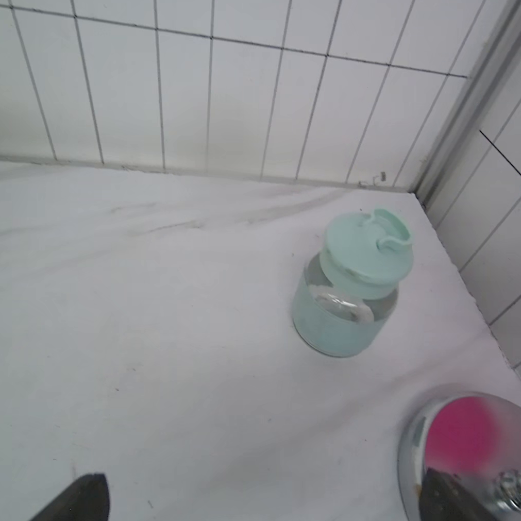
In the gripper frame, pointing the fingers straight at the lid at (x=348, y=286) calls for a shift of 6.1 cm to the right and 2.3 cm down.
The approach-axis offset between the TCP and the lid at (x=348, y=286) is 17.6 cm.
